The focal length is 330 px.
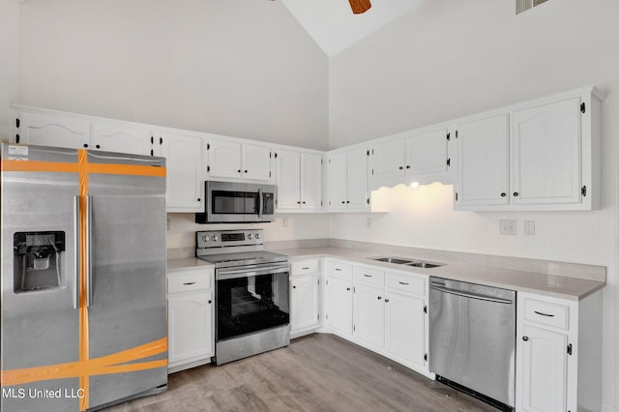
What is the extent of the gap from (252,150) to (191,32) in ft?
4.89

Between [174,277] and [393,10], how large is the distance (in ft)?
12.3

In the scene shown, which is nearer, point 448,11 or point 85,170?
point 85,170

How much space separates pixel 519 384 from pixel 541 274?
0.89 meters

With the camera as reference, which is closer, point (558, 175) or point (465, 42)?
point (558, 175)

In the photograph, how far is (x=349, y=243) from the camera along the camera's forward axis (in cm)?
450

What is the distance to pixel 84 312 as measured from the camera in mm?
2344

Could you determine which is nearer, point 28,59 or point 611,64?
point 611,64

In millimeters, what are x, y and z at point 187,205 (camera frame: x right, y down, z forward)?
(-1198, -5, 3273)

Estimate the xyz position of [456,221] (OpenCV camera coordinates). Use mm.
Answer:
(1450, 157, 3287)

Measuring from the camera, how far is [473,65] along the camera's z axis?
3203mm

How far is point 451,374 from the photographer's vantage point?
2656mm

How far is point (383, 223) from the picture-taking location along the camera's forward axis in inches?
159

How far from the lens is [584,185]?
223 cm

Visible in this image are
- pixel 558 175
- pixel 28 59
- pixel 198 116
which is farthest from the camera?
pixel 198 116

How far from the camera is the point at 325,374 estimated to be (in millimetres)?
2949

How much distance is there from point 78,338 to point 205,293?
3.27 ft

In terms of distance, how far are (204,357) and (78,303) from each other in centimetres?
123

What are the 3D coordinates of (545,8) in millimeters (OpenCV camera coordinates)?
(1922, -1607, 2717)

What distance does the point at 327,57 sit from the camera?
495 cm

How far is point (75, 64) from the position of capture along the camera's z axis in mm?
3105

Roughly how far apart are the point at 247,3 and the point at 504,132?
3.37m

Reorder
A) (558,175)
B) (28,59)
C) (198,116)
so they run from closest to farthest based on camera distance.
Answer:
(558,175) < (28,59) < (198,116)
